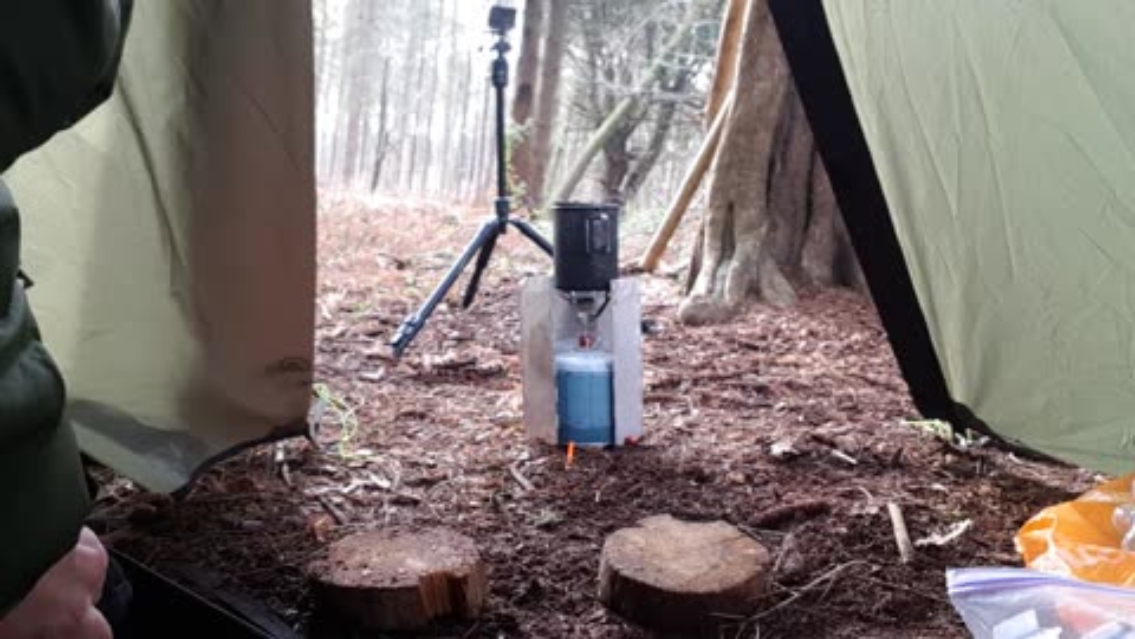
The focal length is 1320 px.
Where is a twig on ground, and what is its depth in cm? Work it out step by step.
Pixel: (809, 588)
Endpoints: (750, 621), (861, 559)
Span in pixels = sqrt((861 - 750)**2 + (621 - 559)**2) = 127 px
Physical span ~ 11.7 cm
Depth = focal length * physical span / span in pixels = 1320 * 11.7 / 127 = 121.6 cm
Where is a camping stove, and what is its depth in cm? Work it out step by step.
Pixel: (582, 337)
Endpoints: (582, 446), (585, 204)
Span in pixels = sqrt((585 - 582)**2 + (446 - 204)**2) = 242 px
Physical span ~ 27.0 cm
Depth = focal length * physical span / span in pixels = 1320 * 27.0 / 242 = 147.3 cm
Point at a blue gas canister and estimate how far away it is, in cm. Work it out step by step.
Pixel: (585, 398)
Endpoints: (582, 351), (587, 443)
Span in pixels = sqrt((587 - 582)**2 + (443 - 351)**2) = 92 px
Physical span ~ 10.3 cm
Depth = focal length * physical span / span in pixels = 1320 * 10.3 / 92 = 147.8 cm
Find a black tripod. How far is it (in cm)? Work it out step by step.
Pixel: (488, 228)
Endpoints: (400, 356), (507, 29)
Span in pixels = sqrt((507 - 400)**2 + (356 - 29)**2) = 344 px
Physical span ~ 53.9 cm
Depth = focal length * physical span / span in pixels = 1320 * 53.9 / 344 = 206.8 cm
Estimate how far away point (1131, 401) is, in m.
1.19
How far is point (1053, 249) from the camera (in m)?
1.19
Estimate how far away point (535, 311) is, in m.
1.51
